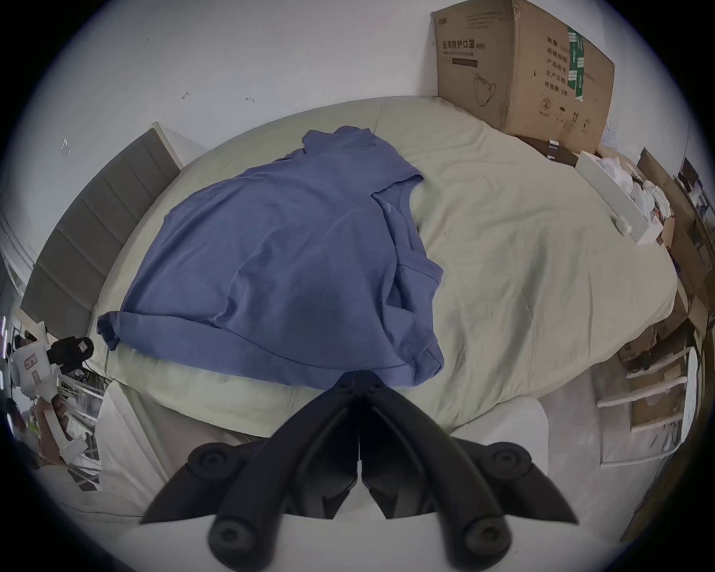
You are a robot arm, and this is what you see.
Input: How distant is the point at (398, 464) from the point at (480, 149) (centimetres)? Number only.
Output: 52.7
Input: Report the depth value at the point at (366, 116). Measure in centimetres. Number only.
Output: 53.4
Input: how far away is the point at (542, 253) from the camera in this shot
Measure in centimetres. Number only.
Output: 20.0
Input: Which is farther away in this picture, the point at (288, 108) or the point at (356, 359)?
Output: point at (288, 108)
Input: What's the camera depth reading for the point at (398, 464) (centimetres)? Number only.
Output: 5.8
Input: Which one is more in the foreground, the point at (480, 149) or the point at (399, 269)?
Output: point at (399, 269)
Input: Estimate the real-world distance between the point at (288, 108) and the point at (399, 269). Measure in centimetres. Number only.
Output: 108.2
